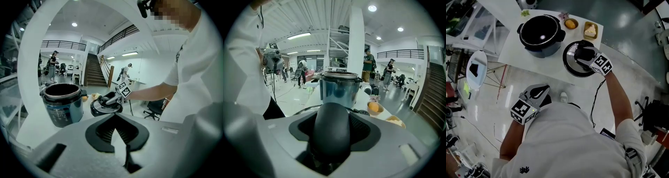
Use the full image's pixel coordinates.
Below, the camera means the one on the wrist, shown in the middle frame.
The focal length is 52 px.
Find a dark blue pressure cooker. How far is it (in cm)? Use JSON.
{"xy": [339, 88], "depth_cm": 24.4}
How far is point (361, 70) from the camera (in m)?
0.94
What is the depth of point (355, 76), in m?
0.25
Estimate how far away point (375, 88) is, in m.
1.17
